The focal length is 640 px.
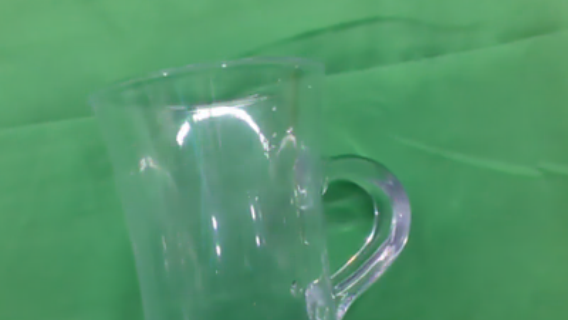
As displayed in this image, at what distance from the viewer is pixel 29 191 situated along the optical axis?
0.28 meters

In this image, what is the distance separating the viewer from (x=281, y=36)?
0.950 feet

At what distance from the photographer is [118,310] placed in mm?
281

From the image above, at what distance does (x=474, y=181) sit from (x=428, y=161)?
0.02 m

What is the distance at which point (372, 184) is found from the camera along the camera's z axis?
0.29 meters

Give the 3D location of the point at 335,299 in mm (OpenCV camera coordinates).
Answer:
(23, 62, 283)

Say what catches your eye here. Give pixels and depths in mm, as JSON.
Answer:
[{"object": "cup", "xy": [227, 209], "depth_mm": 282}]

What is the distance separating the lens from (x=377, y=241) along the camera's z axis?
0.28 metres

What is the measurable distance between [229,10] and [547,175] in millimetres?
159

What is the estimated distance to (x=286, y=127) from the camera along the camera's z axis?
28.6 centimetres

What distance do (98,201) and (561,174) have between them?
0.20m

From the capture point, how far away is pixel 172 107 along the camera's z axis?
0.28 meters

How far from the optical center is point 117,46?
0.29m

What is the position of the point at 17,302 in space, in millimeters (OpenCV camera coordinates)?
(-118, 63, 280)

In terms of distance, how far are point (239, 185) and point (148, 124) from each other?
1.92 inches
